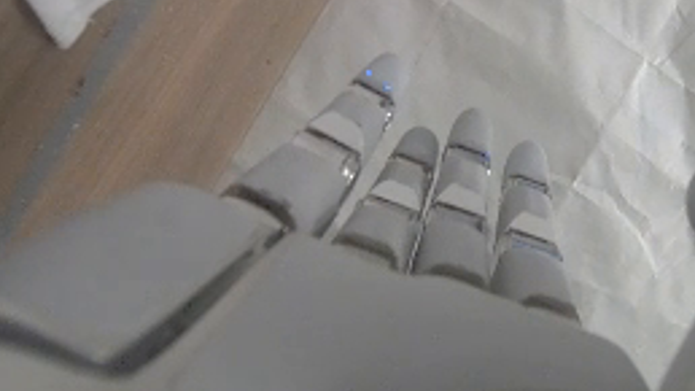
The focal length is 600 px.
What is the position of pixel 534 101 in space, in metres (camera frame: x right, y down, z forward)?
(0.155, -0.072, 0.469)

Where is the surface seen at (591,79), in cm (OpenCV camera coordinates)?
(20.0, -8.8, 45.6)

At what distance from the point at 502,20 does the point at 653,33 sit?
12.7cm

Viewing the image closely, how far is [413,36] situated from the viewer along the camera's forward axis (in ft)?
1.601

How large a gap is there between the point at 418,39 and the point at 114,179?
25.5 centimetres

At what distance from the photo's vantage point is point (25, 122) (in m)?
0.235

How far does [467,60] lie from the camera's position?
480mm

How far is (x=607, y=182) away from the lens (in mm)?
466

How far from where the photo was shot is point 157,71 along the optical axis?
0.300 metres

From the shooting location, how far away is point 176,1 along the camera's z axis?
0.892ft

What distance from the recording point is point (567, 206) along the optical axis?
47.5 cm

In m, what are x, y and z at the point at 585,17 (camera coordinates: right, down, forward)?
(0.194, -0.134, 0.451)

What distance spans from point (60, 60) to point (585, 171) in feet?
1.235

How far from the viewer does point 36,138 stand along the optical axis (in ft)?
0.810

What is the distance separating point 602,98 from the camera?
45.6 cm

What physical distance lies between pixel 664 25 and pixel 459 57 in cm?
17.3
